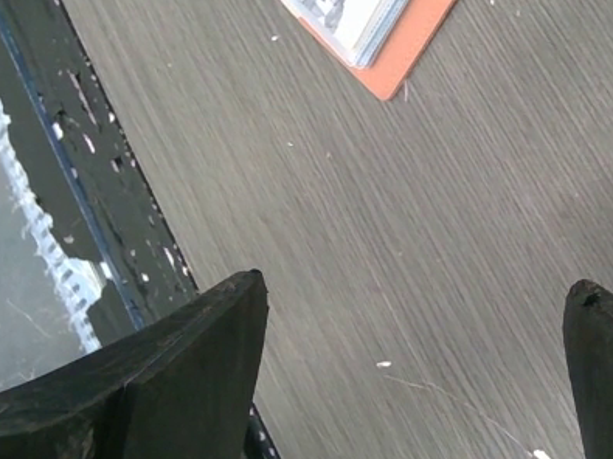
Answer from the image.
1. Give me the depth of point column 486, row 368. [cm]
27.2cm from the camera.
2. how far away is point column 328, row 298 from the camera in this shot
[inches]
Close to 12.8in.
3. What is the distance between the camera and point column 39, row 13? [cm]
Somewhere near 44.3cm.
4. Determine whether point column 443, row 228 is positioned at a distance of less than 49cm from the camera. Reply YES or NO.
YES
